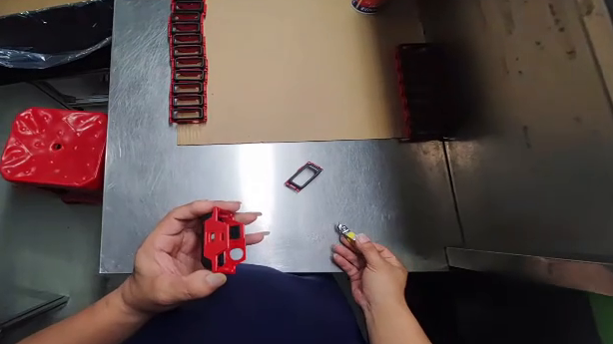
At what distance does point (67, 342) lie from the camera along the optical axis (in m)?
0.22

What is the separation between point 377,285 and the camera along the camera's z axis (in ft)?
1.50

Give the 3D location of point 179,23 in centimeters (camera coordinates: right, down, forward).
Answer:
(-22.5, -36.2, 54.3)

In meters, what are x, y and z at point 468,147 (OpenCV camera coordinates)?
(0.231, -0.048, 0.570)

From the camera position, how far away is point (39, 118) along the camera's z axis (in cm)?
76.0

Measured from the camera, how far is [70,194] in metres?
1.21

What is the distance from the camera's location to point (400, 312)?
17.25 inches

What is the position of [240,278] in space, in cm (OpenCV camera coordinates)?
(-7.5, 16.7, 36.1)

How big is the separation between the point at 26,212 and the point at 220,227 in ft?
5.06

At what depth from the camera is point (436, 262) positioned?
57.1 centimetres

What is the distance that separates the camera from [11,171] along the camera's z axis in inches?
28.38

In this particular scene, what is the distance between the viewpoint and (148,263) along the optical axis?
22.5cm

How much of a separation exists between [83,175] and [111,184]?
432 mm

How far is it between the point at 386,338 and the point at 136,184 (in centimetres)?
44.4

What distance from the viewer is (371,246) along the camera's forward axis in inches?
19.07
